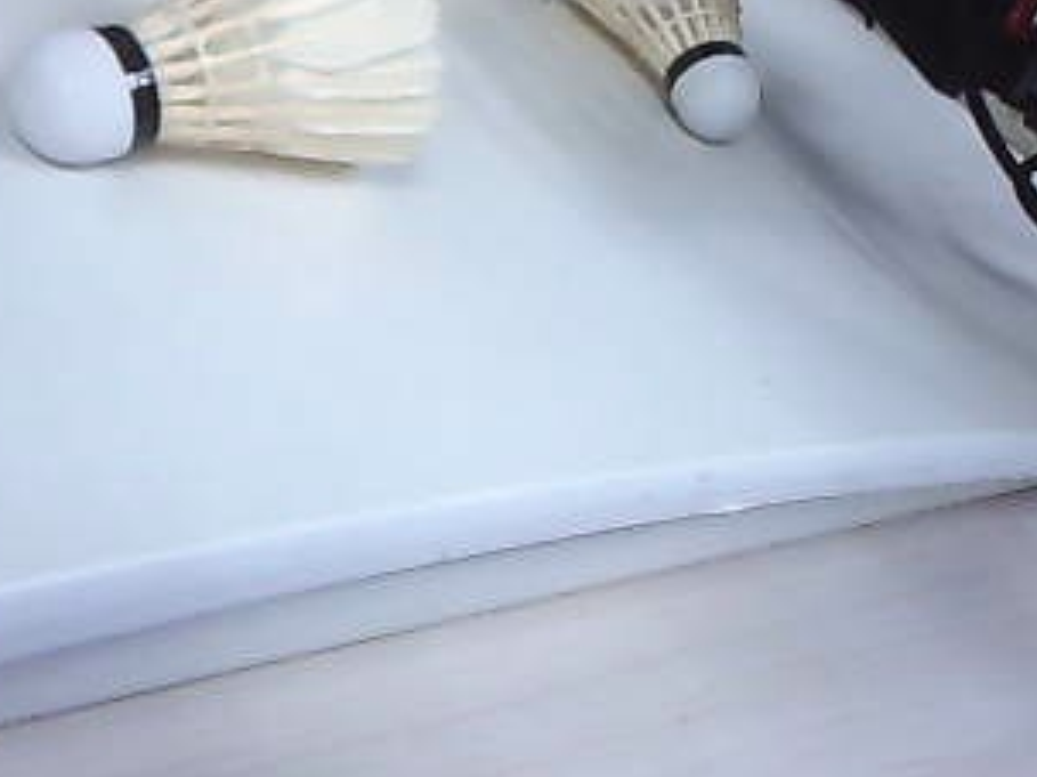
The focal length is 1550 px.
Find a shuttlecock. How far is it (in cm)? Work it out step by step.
Location: (296, 53)
Edges: (80, 29), (432, 29)
Apparent span = 432 - 80 = 352 px
Actual span ≈ 7.4 cm
Depth = focal length · actual span / apparent span = 1550 · 7.4 / 352 = 32.6 cm
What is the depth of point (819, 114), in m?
0.553
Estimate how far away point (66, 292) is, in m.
0.290
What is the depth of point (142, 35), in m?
0.319
